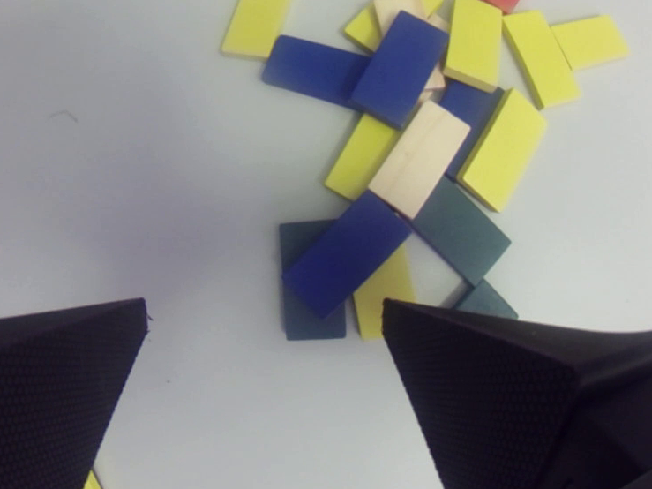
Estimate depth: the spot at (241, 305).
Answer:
148 millimetres
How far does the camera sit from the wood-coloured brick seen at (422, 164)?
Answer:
133 millimetres
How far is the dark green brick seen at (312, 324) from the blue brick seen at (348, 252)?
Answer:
29 millimetres
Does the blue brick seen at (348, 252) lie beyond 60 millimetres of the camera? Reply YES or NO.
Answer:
YES
